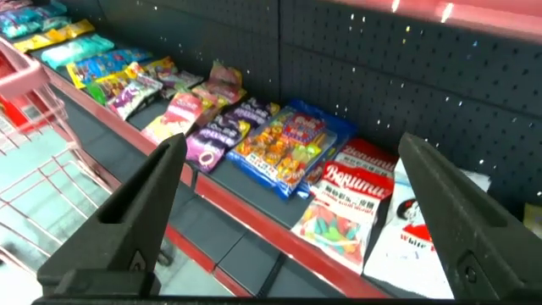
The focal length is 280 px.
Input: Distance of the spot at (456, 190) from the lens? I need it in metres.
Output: 0.093 m
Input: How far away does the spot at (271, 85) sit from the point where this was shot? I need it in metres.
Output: 0.733 m
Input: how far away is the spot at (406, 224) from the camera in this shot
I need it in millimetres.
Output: 444 mm
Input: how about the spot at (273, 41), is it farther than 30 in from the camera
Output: nope
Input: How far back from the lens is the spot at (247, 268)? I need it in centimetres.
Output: 85.2 cm
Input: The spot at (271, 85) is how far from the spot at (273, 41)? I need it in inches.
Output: 4.8 in
